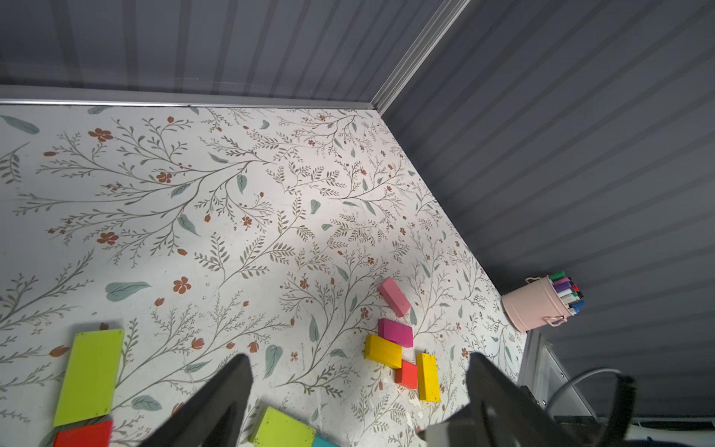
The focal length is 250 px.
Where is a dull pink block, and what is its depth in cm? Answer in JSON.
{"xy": [391, 292], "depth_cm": 42.1}
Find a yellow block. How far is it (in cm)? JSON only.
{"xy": [383, 351], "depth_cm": 36.1}
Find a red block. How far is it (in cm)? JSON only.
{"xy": [406, 374], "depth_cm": 36.5}
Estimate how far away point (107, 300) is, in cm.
23.1
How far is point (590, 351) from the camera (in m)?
0.619
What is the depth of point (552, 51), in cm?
51.3
